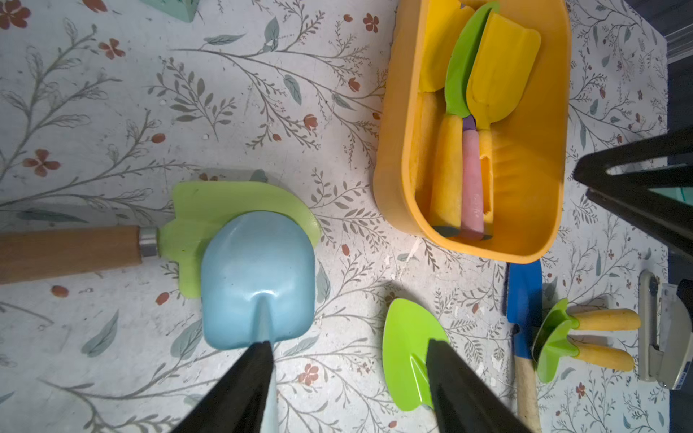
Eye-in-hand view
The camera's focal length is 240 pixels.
depth of the green shovel @ [404, 353]: 21 cm
viewer distance to pixel [451, 147]: 20 cm
camera range to the light blue shovel @ [258, 278]: 16 cm
nearer item, pixel [397, 382] vs pixel [216, 249]: pixel [216, 249]
pixel [120, 306] camera distance: 15 cm
estimated 3D distance, the green shovel @ [404, 353] to pixel [173, 79]: 27 cm
